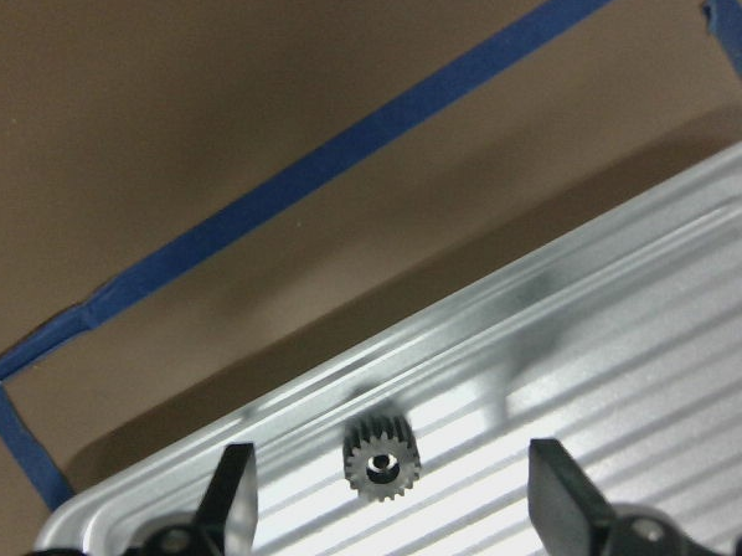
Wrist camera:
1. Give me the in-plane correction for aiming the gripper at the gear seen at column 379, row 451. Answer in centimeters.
left 0.3 and up 0.5
